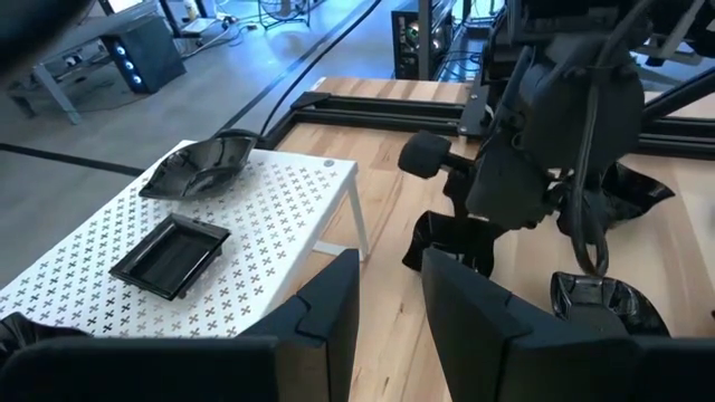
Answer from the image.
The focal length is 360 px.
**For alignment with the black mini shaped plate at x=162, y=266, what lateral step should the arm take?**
Roughly 6.1 inches to the left.

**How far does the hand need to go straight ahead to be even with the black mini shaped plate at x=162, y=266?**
Around 5.3 inches to go.

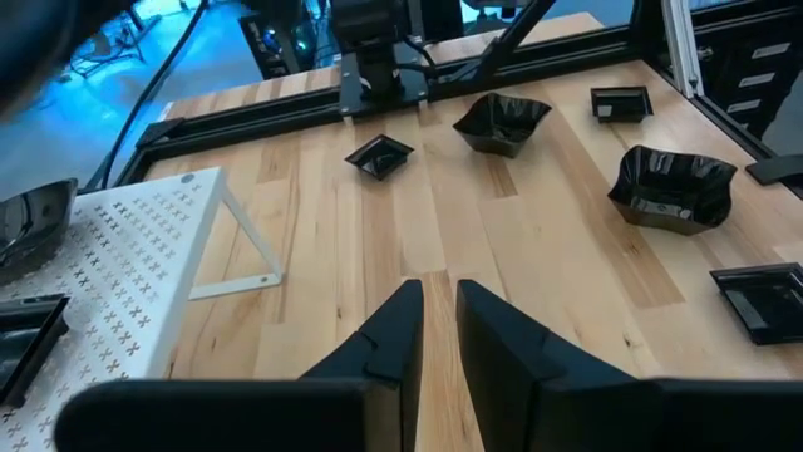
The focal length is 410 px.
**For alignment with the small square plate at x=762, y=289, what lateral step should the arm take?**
Roughly 10.1 inches to the right.

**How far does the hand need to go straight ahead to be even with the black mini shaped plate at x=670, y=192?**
Around 11.0 inches to go.

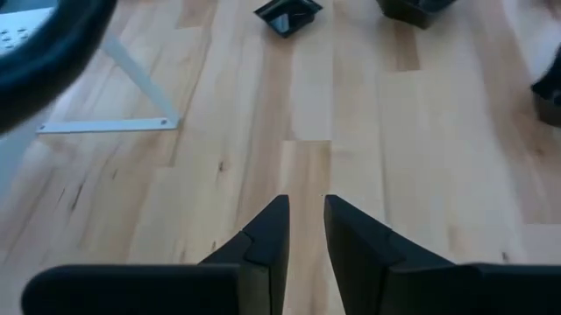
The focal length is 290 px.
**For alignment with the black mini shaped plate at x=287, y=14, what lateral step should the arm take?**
Roughly 0.2 inches to the left.

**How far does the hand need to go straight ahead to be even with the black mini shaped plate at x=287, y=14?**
Around 11.3 inches to go.

